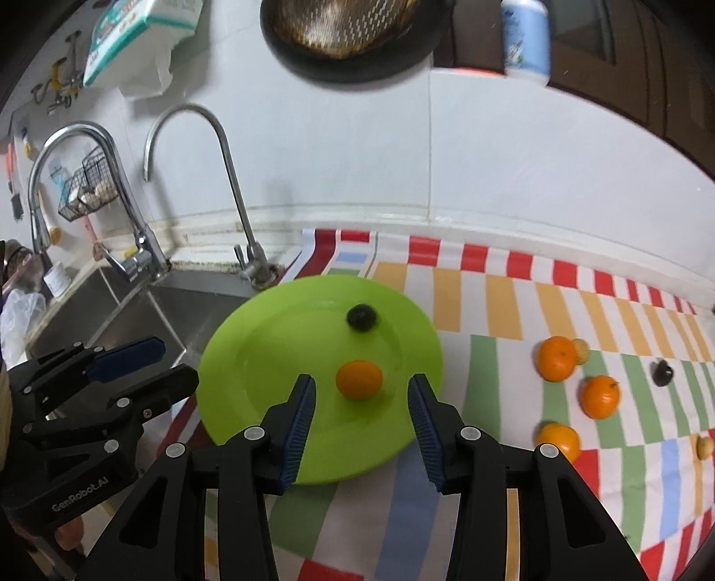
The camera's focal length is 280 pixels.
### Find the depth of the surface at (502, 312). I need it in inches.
The camera is 10.8 in from the surface at (502, 312).

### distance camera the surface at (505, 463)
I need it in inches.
I'd estimate 2.4 in.

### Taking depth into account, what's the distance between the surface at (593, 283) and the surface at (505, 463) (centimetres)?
37.6 cm or so.

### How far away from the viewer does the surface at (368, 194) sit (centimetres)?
That's 35.1 cm.

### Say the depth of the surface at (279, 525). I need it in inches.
The depth is 5.4 in.

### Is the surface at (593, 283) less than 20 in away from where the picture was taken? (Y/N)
Y.

